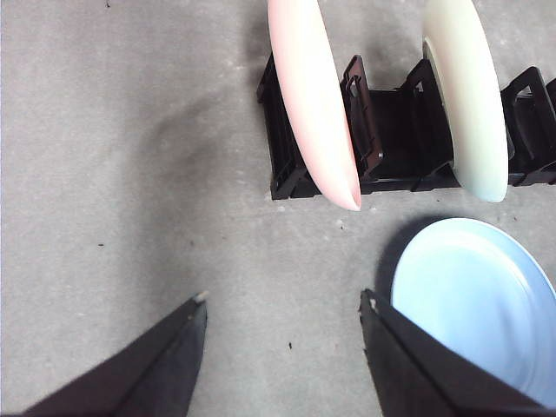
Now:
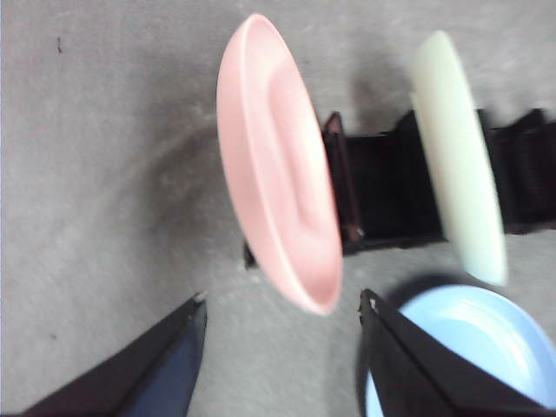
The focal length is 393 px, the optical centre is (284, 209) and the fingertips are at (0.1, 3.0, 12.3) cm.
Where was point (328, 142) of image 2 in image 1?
[347, 90]
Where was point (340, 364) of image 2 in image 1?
[356, 285]
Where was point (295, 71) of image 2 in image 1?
[321, 23]
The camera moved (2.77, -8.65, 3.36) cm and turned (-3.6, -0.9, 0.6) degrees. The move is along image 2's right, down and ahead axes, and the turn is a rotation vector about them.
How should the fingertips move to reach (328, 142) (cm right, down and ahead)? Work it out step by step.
Same point in image 1: (347, 90)
Lens distortion: small
Without the rotation = (347, 90) rotated by (3.6, 0.9, -0.6) degrees = (353, 61)
Parallax in y = 61 - 142 = -81 px
Pixels from centre = 61 - 209 = -148 px
Depth = (focal length * move down - pixels from centre * move ahead) / parallax = (393 * (-8.65) - (-148) * 3.36) / (-81) = (-3399.45 - (-497.28)) / (-81) = -2902.17 / (-81) = 35.8 cm
Right of the camera = (x - centre x) * depth / focal length = (328 - 284) * 35.8 / 393 = 4.0 cm
Down from the camera = (y - centre y) * depth / focal length = (142 - 209) * 35.8 / 393 = -6.1 cm
Offset = (right, down, depth) - fingertips = (4.0, -6.1, 35.8) - (0.1, 3.0, 12.3) = (3.9, -9.1, 23.5) cm
Between the fingers? no
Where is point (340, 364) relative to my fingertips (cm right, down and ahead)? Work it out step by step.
Same point in image 1: (356, 285)
Lens distortion: small
Without the rotation = (356, 285) rotated by (3.6, 0.9, -0.6) degrees = (362, 259)
Parallax in y = 259 - 364 = -105 px
Pixels from centre = 259 - 209 = 50 px
Depth = (focal length * move down - pixels from centre * move ahead) / parallax = (393 * (-8.65) - 50 * 3.36) / (-105) = (-3399.45 - 168) / (-105) = -3567.45 / (-105) = 34.0 cm
Right of the camera = (x - centre x) * depth / focal length = (340 - 284) * 34.0 / 393 = 4.8 cm
Down from the camera = (y - centre y) * depth / focal length = (364 - 209) * 34.0 / 393 = 13.4 cm
Offset = (right, down, depth) - fingertips = (4.8, 13.4, 34.0) - (0.1, 3.0, 12.3) = (4.7, 10.4, 21.7) cm
Between the fingers? no
